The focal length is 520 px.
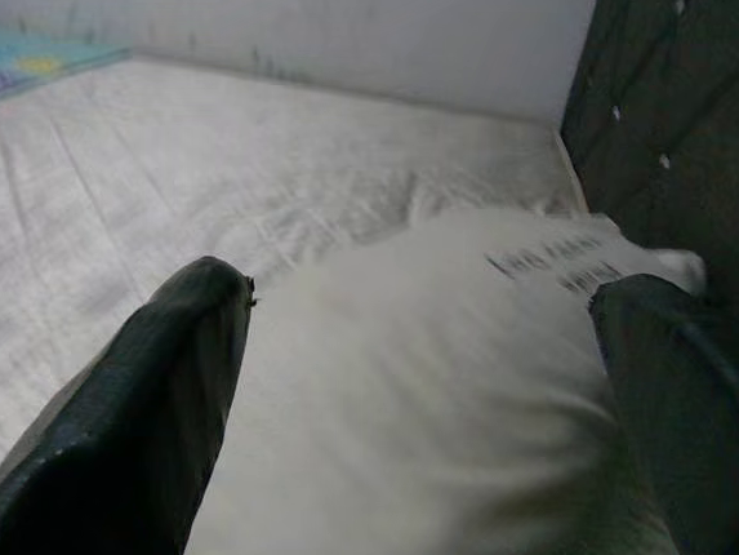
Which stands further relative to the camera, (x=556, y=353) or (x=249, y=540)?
(x=556, y=353)

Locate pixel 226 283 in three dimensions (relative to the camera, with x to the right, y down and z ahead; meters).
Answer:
(-0.024, 0.001, 0.089)

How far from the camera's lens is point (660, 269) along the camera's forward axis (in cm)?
51.3

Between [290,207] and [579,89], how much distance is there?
0.753 meters

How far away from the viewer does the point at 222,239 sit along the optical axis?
0.743 m

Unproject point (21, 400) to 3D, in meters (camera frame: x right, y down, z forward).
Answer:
(-0.314, 0.111, 0.487)

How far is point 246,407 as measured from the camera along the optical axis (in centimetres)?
32.0

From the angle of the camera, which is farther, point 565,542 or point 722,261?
point 722,261

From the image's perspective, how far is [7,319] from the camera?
1.873 ft

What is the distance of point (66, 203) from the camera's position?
0.778 meters

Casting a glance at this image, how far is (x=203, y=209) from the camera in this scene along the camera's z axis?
805 millimetres

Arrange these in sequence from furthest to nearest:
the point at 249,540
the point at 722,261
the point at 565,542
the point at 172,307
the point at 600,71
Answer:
the point at 600,71 → the point at 722,261 → the point at 565,542 → the point at 249,540 → the point at 172,307

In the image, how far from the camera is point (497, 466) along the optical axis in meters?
0.308

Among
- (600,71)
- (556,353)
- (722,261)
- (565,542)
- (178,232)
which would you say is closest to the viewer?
(565,542)

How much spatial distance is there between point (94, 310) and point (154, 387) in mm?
602

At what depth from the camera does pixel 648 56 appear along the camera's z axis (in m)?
0.808

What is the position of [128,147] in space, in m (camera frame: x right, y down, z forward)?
(-0.438, -0.236, 0.963)

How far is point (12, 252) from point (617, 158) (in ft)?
2.918

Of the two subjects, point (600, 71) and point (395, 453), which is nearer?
point (395, 453)

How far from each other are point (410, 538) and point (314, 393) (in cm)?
10.0

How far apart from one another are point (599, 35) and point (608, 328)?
1.210 meters

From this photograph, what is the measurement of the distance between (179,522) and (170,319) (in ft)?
0.094

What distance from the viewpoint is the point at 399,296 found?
1.315ft
